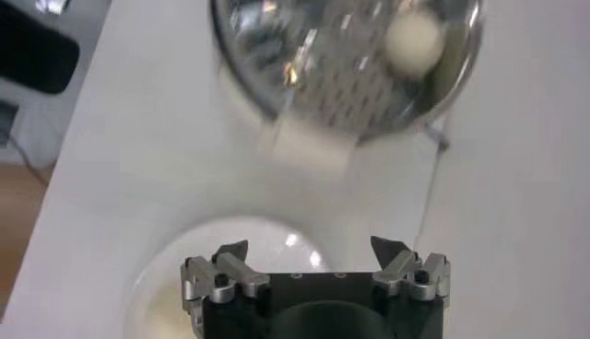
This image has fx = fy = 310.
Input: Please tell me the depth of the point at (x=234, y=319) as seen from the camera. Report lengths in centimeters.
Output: Approx. 13.5 cm
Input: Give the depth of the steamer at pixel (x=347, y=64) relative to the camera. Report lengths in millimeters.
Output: Approx. 371 mm
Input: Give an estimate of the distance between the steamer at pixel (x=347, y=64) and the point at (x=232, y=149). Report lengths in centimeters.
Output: Approx. 21.5 cm
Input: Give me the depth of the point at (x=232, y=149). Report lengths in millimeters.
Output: Approx. 475 mm
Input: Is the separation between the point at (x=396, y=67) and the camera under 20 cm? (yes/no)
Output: No
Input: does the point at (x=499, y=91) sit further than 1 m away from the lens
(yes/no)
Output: No
